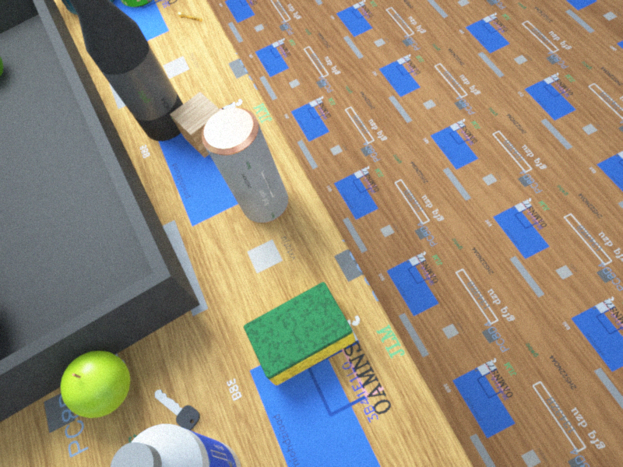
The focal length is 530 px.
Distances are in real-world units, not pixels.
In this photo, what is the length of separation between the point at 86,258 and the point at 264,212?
0.697ft

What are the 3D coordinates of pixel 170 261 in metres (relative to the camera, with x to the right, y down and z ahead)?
(-0.139, 0.027, 0.526)

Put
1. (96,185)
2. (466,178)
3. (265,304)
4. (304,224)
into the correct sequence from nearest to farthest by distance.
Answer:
(265,304) → (304,224) → (96,185) → (466,178)

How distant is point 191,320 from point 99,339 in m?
0.088

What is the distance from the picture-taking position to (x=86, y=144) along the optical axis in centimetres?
68.2

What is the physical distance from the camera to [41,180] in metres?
0.667

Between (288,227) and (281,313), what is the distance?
11.4 cm

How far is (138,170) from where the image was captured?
0.650 meters

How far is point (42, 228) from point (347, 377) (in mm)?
403

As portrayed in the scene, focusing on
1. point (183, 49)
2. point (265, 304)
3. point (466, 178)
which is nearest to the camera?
point (265, 304)

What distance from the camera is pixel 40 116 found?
2.367ft

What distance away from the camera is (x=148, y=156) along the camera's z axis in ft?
2.157

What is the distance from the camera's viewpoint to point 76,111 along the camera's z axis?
71.3 centimetres

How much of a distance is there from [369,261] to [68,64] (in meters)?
0.855

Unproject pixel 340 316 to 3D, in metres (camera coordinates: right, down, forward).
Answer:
(0.026, 0.075, 0.483)

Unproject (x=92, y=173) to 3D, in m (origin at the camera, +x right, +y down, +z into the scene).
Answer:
(-0.270, -0.073, 0.657)

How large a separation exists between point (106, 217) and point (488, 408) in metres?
0.881

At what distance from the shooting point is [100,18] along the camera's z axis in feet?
1.706

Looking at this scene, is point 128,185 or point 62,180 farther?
point 62,180

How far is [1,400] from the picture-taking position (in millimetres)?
501

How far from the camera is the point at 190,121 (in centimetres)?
61.1

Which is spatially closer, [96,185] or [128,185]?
[128,185]
